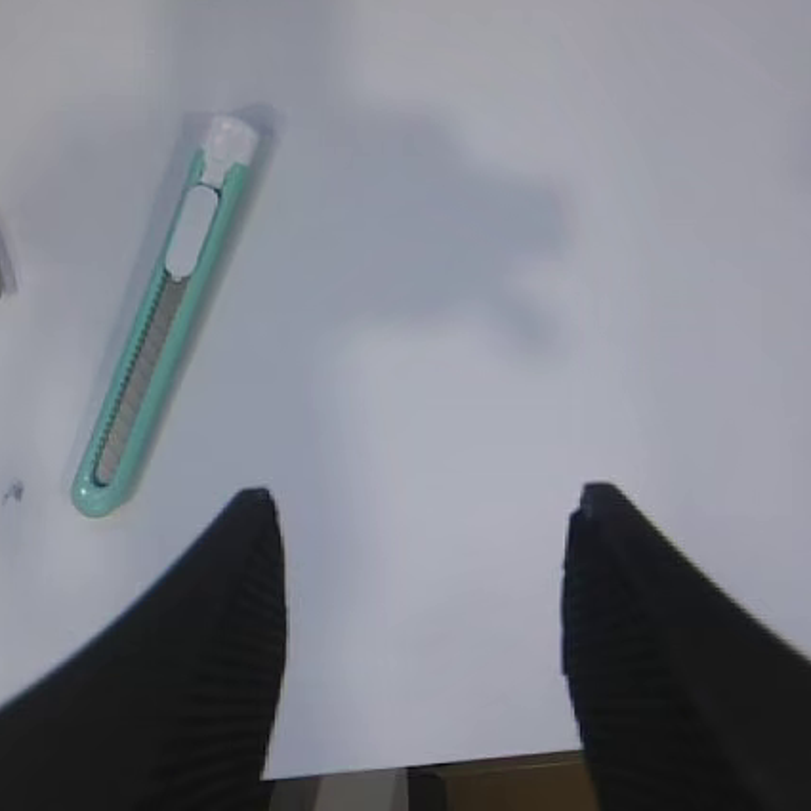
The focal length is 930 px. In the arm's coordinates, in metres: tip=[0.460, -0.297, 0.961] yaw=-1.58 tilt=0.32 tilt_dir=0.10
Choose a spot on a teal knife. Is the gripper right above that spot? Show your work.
Teal knife: pixel (168, 344)
Where the gripper would land: (428, 337)
Gap right in the image ≈ -0.079 m
Gap up in the image ≈ -0.001 m
Image right, in the arm's axes = (cos(yaw), sin(yaw)) = (cos(-1.58), sin(-1.58)) = (-0.009, -1.000)
Image up, in the arm's axes = (-sin(yaw), cos(yaw)) = (1.000, -0.009)
Move = gap right * image right + gap up * image up = -0.079 * (-0.009, -1.000) + (-0.001) * (1.000, -0.009) = (0.000, 0.079) m
Goal = tip + move = (0.460, -0.297) + (0.000, 0.079) = (0.460, -0.218) m
Length of the move = sqrt(0.000^2 + 0.079^2) = 0.079 m
Lined up (within 0.02 m)? 0.079 >= 0.02, so no
